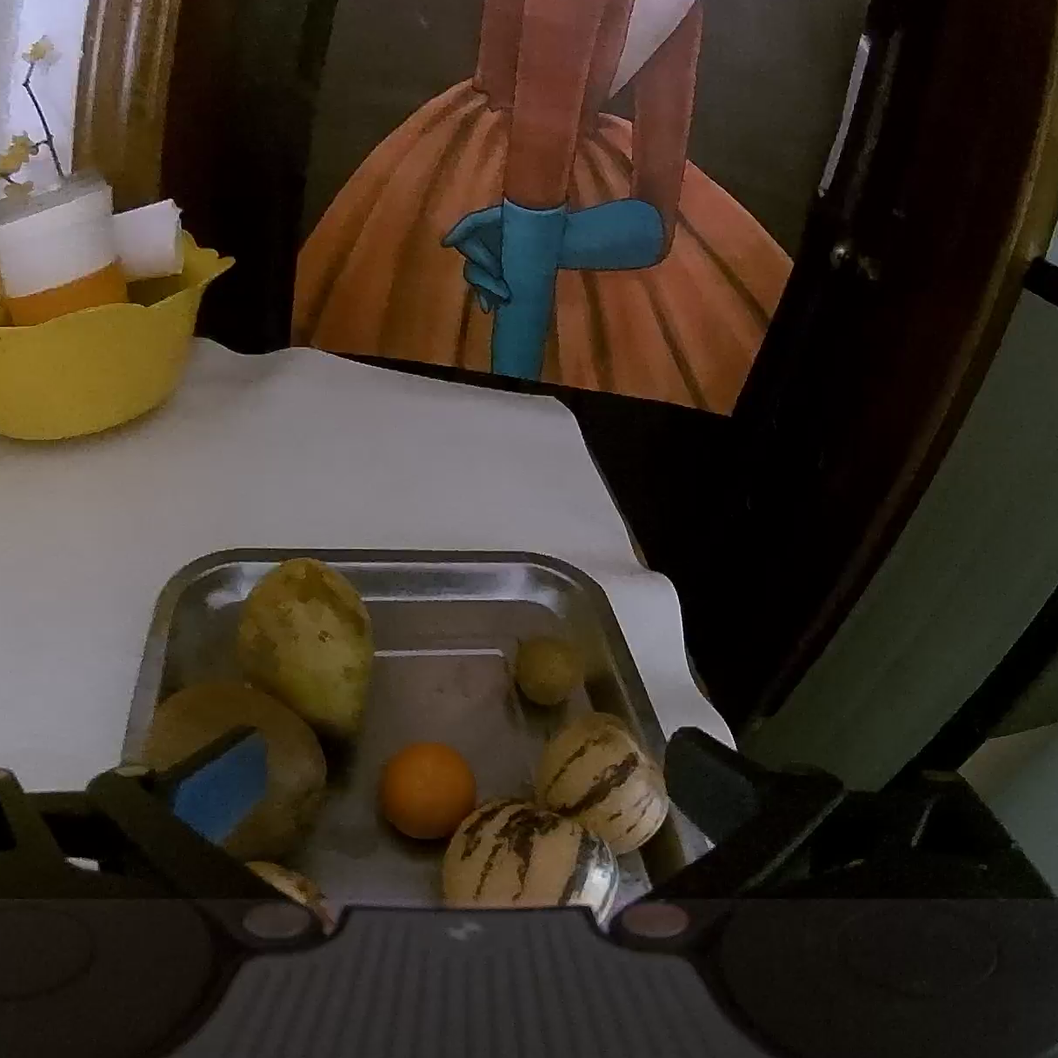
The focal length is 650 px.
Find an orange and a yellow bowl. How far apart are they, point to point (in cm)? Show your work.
Orange: pixel (428, 780), depth ≈ 20.4 cm
Yellow bowl: pixel (85, 372), depth ≈ 30.4 cm
Offset across the image ≈ 27.1 cm
Depth offset = 30.4 − 20.4 = 10.0 cm
Total distance = √(offset across the image² + depth offset²) = √(27.1² + 10.0²) = 28.9 cm
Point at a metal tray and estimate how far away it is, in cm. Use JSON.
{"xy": [452, 615], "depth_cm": 29.5}
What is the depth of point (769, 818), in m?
0.078
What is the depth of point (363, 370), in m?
0.493
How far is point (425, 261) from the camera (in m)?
0.657
